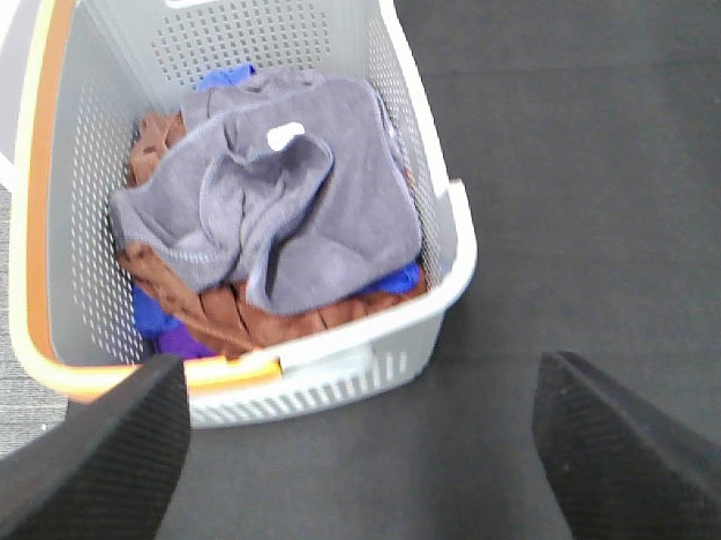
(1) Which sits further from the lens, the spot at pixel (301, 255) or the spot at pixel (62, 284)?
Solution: The spot at pixel (301, 255)
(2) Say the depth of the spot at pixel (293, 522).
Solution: Roughly 443 millimetres
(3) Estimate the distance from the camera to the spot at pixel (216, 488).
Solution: Roughly 456 millimetres
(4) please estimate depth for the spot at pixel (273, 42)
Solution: Roughly 562 millimetres
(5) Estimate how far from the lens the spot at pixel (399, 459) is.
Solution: Roughly 457 millimetres
